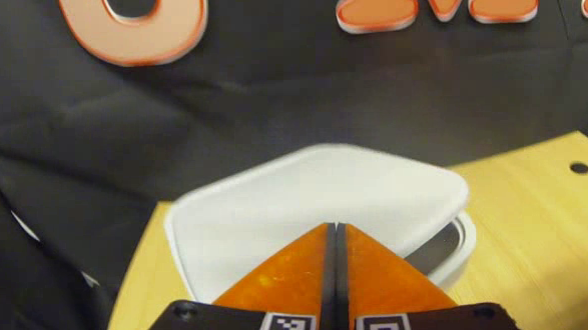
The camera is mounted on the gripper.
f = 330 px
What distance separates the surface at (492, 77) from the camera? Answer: Estimated at 48.2cm.
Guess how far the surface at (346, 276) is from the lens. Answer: 11.1cm from the camera.
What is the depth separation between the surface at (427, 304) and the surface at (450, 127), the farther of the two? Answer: Approximately 47.0cm.
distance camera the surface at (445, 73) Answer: Estimated at 47.1cm.
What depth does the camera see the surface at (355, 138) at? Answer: The camera is 55.8cm from the surface at (355, 138).
